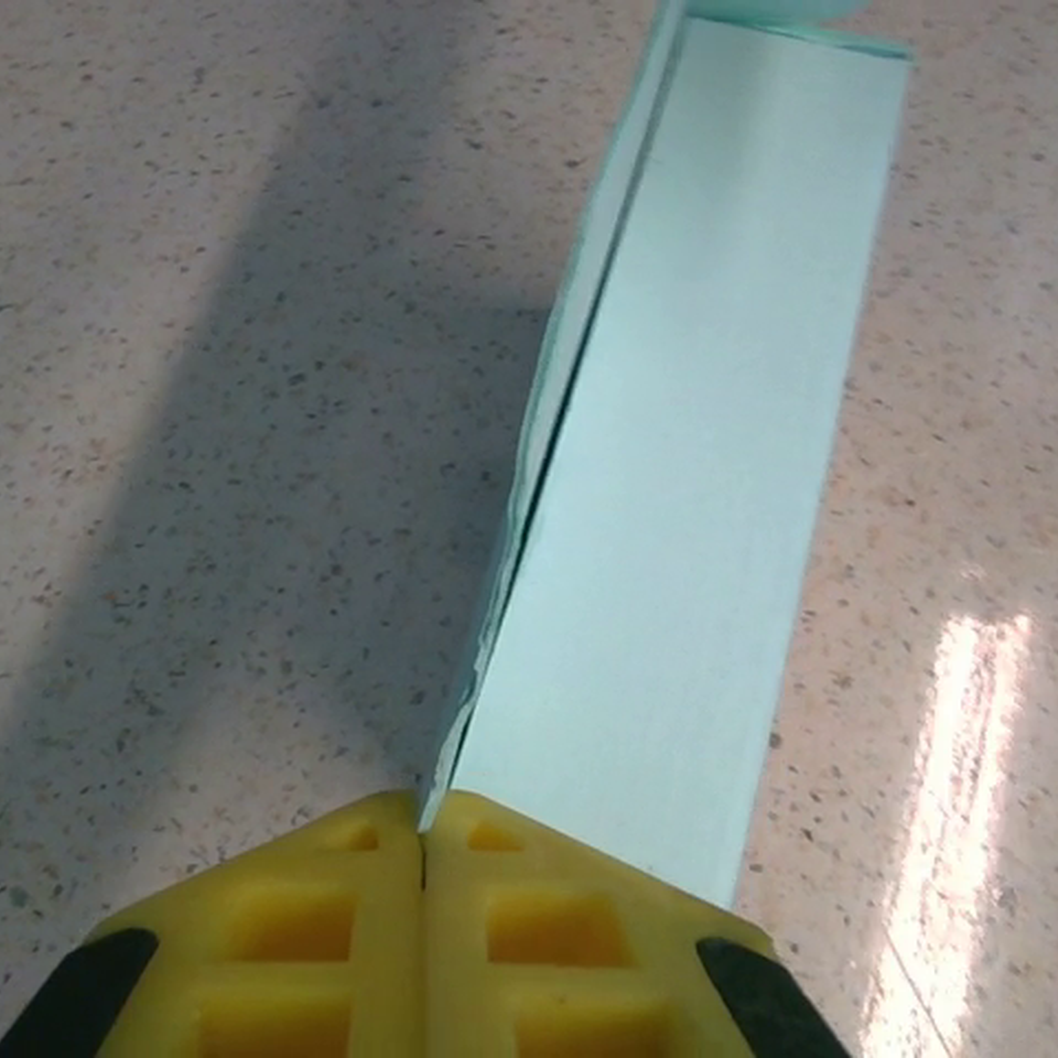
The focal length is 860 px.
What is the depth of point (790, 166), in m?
0.136
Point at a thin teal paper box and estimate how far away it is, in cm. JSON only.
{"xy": [613, 710], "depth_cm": 11.4}
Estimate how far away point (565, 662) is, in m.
0.116
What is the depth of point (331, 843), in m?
0.078
